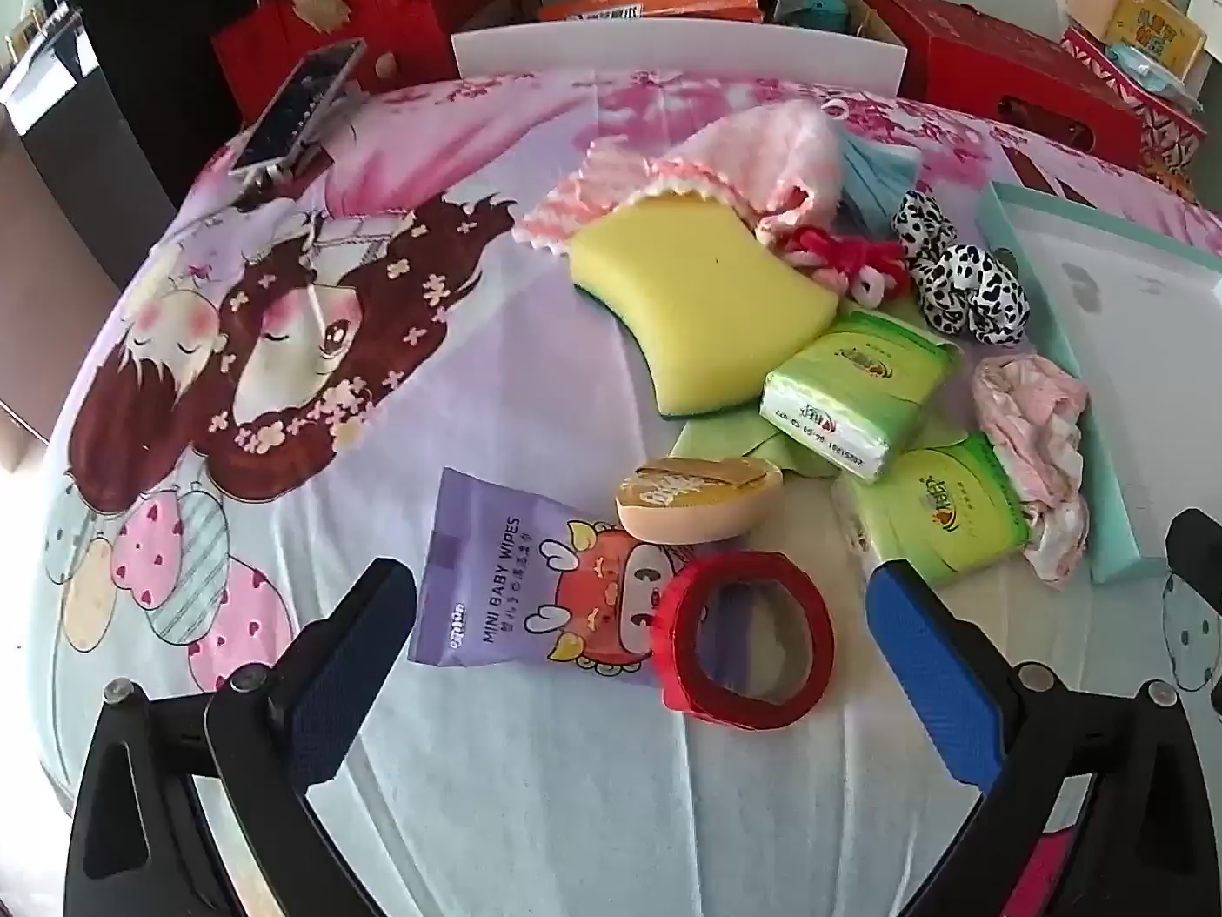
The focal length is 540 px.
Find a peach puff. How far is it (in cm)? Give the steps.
Position in the image: (697, 498)
Opposite edges: (617, 500), (774, 502)
Size in pixels = √((774 − 617)² + (502 − 500)²) = 157 px
True size ≈ 4.4 cm
Distance from the camera = focal length × true size ÷ size in pixels = 540 × 4.4 ÷ 157 = 15.1 cm
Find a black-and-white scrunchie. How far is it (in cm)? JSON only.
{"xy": [958, 279], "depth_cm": 18.9}
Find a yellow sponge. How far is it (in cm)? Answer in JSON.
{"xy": [697, 292], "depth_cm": 18.8}
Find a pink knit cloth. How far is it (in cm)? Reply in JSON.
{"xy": [728, 170], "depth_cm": 21.2}
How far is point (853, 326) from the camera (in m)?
0.186
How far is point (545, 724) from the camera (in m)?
0.144
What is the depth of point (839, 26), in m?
0.470
